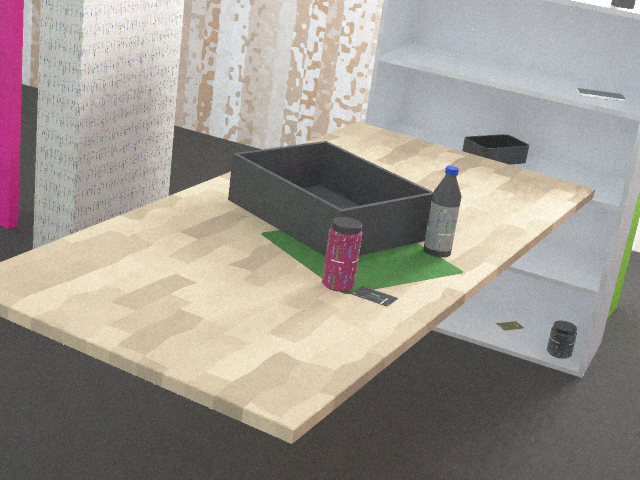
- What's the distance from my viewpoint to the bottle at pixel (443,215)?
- About 8.3 feet.
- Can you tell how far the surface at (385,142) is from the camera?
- 11.0 feet from the camera.
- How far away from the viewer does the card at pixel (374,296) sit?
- Around 7.6 feet.
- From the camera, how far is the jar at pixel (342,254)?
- Roughly 7.5 feet.
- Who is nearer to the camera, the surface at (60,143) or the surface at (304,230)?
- The surface at (304,230), it seems.
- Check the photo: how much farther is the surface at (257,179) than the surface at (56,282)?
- 1.4 feet more distance.
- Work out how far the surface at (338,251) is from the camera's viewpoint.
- It's roughly 7.5 feet from the lens.
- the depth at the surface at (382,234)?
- Somewhere near 8.3 feet.
